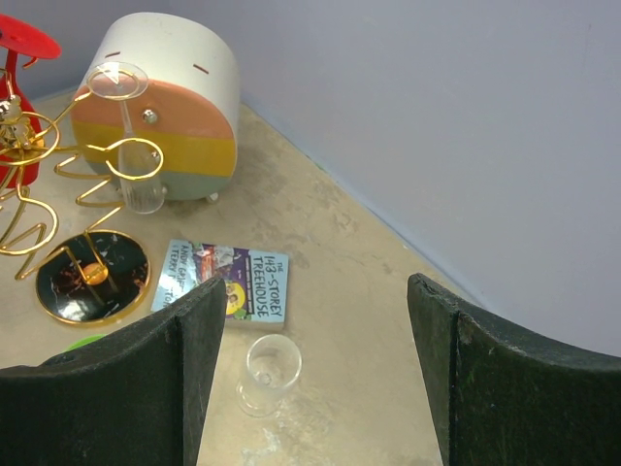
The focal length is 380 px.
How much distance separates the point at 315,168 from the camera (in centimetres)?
81.1

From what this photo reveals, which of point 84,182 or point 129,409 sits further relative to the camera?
point 84,182

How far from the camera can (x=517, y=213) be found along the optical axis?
0.590 metres

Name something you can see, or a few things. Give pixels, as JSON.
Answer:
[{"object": "book", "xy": [229, 281]}, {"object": "standing clear glass", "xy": [269, 372]}]

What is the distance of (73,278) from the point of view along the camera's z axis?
55.7 cm

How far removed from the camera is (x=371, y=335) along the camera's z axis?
2.092 feet

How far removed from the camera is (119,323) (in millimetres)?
555

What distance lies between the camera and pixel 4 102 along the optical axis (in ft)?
1.038

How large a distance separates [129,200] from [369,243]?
42.3cm

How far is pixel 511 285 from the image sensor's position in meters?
0.670

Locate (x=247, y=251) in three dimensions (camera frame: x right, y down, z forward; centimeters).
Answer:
(-11.7, 2.3, 64.6)

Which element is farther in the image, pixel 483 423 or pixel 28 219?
pixel 28 219

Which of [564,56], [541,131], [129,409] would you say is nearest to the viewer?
[129,409]

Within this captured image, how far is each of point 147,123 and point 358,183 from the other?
16.42 inches

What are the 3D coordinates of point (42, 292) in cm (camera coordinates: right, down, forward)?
(-39.2, 7.8, 53.7)

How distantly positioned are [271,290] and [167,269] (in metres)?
0.166

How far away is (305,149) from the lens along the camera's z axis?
2.716ft

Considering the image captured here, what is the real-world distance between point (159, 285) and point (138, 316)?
0.053 meters
